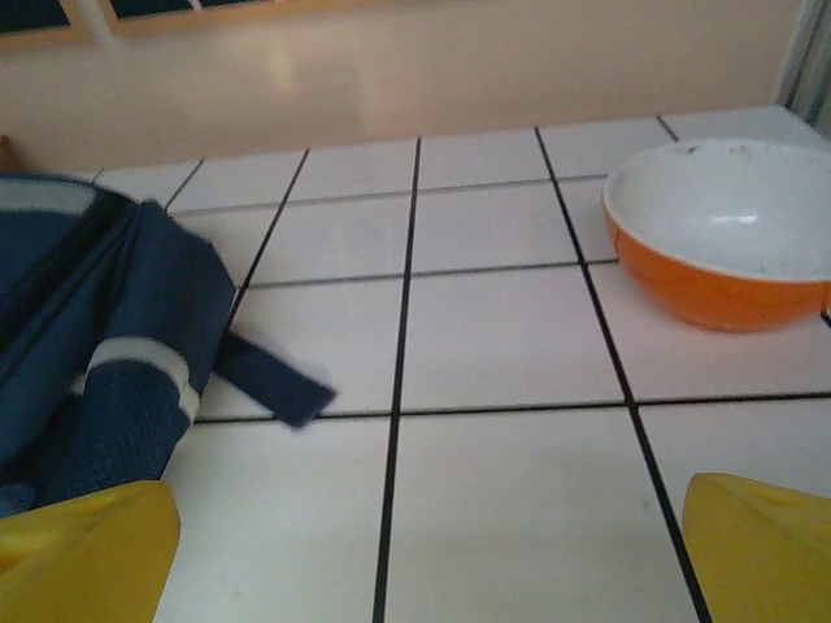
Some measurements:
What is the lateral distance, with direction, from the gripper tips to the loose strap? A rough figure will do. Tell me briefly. 7 cm left to line up with the loose strap.
